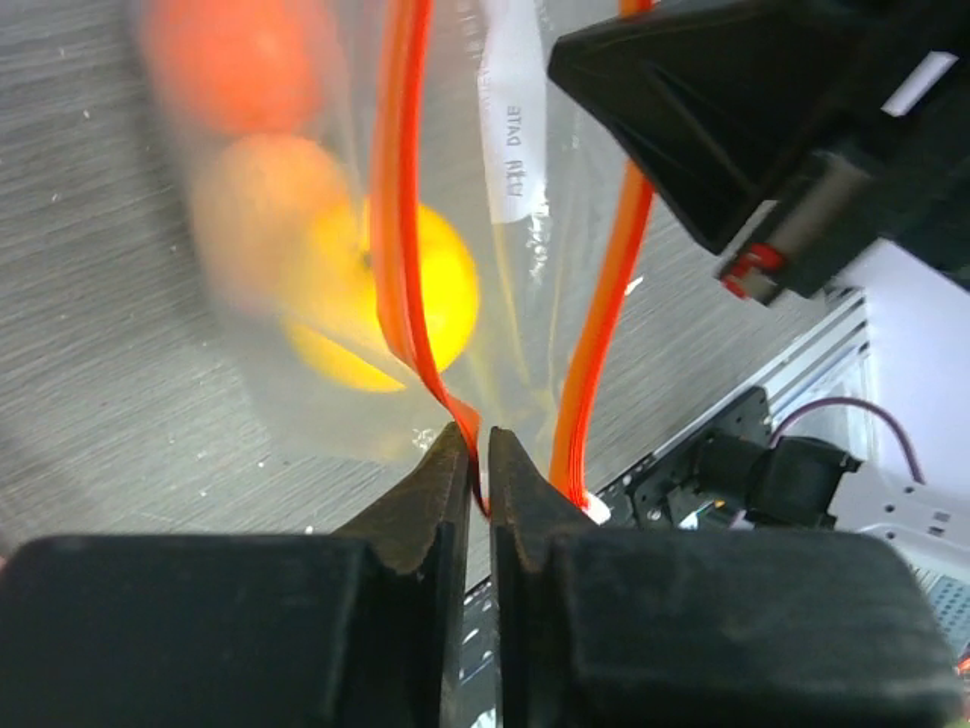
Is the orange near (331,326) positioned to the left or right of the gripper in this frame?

Left.

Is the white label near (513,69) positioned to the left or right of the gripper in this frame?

Right.

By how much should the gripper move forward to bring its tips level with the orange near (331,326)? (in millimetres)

Approximately 147 millimeters.

